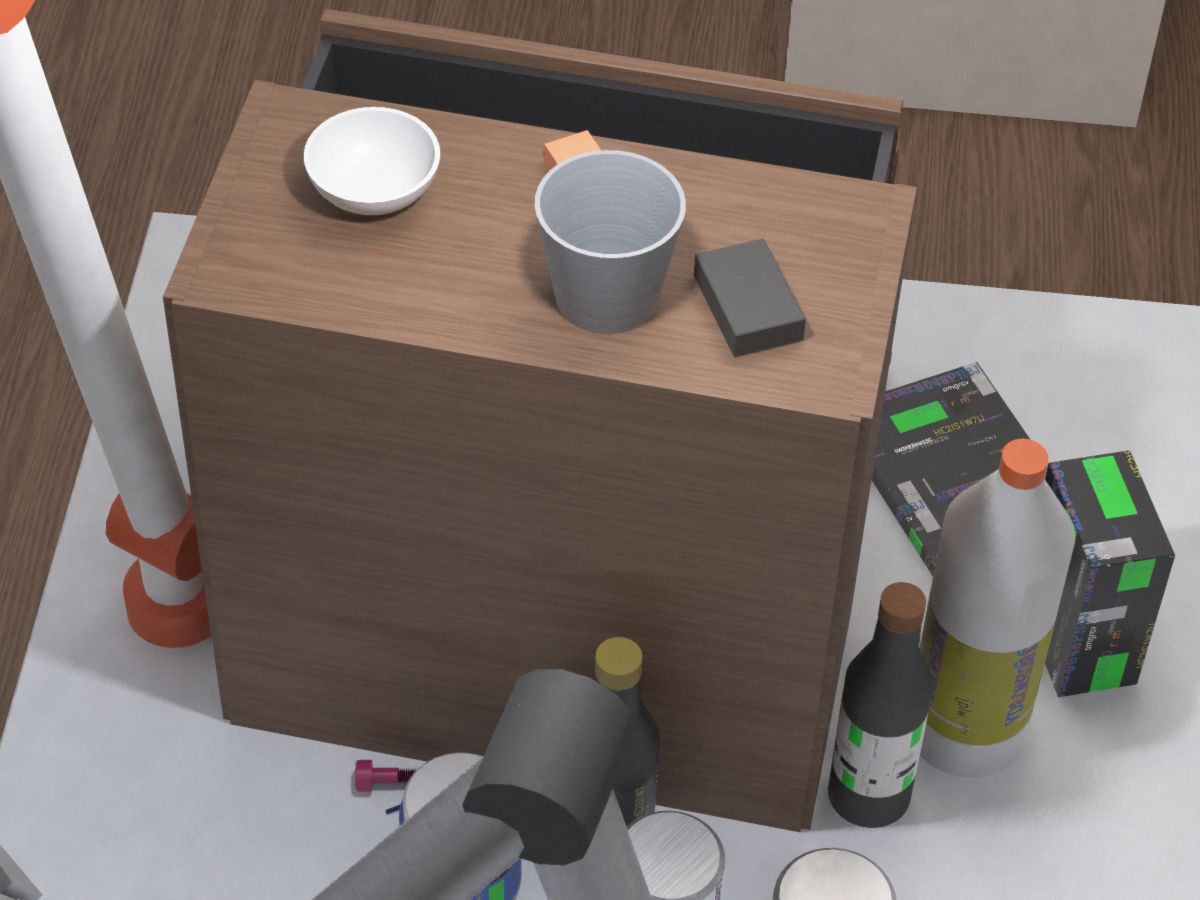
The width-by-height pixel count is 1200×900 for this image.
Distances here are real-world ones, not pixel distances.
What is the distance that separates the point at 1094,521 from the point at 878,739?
226 millimetres

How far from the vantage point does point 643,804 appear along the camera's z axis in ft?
6.20

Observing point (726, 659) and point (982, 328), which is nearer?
point (726, 659)

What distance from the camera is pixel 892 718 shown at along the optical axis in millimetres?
1880

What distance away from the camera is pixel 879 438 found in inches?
86.62

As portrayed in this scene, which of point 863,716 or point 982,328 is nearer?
point 863,716

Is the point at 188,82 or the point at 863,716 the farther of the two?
the point at 188,82

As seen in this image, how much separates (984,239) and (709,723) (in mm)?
1451

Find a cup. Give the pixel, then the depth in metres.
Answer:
(609, 222), 1.692 metres

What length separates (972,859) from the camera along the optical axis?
197.1 centimetres

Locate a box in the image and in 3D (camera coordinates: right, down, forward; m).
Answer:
[749, 297], at (0.089, -0.091, 1.669)

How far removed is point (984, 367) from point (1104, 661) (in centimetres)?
32.6

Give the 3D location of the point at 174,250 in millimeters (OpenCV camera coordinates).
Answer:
(-356, -167, 2332)

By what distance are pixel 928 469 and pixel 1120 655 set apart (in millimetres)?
234

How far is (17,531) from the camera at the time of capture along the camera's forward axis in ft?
9.62

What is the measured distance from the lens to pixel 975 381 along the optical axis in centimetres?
224.1

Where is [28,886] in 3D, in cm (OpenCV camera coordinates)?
(-32.7, 25.0, 159.6)

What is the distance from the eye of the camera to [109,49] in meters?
3.41

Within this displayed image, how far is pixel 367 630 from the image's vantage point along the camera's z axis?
1.90 m
